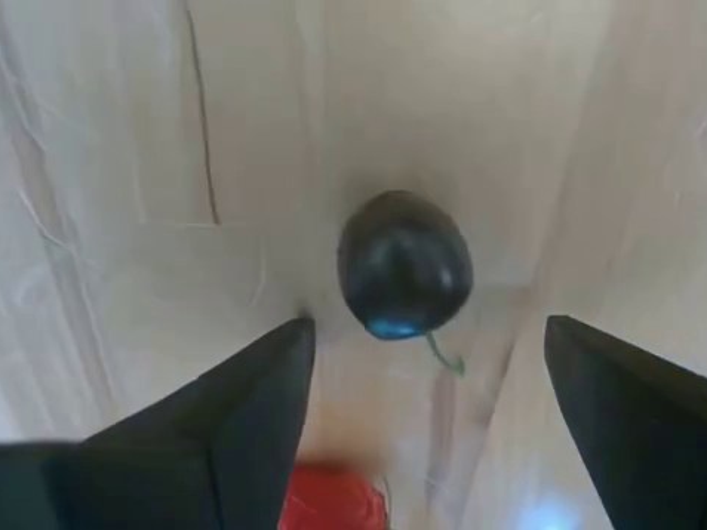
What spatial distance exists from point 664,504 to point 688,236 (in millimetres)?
62

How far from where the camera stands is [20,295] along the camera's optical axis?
10.2 centimetres

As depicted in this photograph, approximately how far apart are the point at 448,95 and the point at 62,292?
86mm

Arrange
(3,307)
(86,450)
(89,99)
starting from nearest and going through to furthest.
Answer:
(86,450) < (89,99) < (3,307)

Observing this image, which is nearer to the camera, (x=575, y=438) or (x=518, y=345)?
(x=575, y=438)

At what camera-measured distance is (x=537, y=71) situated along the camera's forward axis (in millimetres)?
82

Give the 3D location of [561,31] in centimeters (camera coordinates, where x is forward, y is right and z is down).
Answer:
(7.8, 3.5, -3.9)

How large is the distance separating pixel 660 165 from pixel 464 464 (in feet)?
0.315

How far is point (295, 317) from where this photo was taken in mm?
108

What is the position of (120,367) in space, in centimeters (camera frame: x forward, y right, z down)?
(11.4, -5.3, 2.4)

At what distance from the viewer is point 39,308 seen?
0.104m

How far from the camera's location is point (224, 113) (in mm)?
84

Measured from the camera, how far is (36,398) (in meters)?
0.118

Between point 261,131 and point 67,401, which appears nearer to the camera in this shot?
point 261,131

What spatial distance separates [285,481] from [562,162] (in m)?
0.082

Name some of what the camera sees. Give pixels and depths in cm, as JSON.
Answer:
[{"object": "dark round berry", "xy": [406, 268], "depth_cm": 8.6}]

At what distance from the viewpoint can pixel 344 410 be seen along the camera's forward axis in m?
0.125

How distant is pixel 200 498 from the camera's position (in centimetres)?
6.3
